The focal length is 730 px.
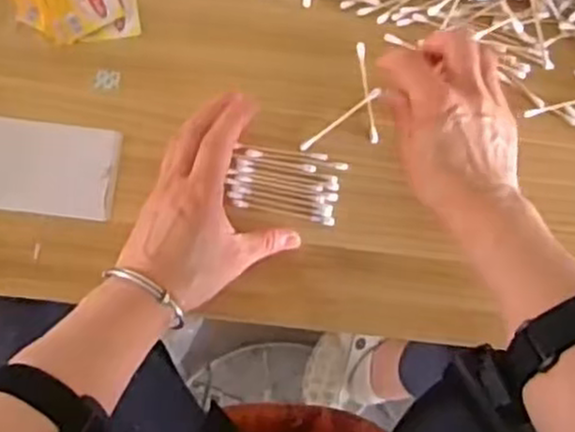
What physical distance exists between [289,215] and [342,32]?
0.470 ft

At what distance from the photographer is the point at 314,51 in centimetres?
54.6

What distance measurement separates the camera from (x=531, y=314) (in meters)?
0.409

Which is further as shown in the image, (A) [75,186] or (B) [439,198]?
(A) [75,186]

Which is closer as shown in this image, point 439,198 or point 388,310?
point 439,198

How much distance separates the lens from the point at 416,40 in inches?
21.52

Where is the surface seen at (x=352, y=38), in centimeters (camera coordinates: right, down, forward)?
(4.8, -13.3, 54.7)

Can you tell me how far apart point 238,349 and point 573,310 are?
77.4cm

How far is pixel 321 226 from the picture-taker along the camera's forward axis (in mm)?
533

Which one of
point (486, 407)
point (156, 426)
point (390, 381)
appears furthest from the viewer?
point (390, 381)

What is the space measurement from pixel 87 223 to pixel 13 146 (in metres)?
0.079

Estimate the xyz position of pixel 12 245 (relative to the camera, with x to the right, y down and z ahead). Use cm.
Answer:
(-20.0, 2.1, 53.6)

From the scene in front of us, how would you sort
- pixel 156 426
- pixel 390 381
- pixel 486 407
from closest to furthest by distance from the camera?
pixel 486 407 → pixel 156 426 → pixel 390 381

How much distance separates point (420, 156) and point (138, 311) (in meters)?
0.204

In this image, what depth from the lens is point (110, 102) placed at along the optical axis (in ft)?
1.784

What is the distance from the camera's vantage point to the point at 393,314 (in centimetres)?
54.3

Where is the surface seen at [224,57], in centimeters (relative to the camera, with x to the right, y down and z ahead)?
(-4.7, -11.8, 54.8)

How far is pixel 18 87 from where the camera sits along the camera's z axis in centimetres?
54.3

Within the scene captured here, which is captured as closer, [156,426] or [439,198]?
[439,198]

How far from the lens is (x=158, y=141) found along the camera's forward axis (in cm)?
54.5

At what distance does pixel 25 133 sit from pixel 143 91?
9.1cm

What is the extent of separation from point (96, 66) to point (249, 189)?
0.146 m

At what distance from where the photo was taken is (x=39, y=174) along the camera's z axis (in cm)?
54.0
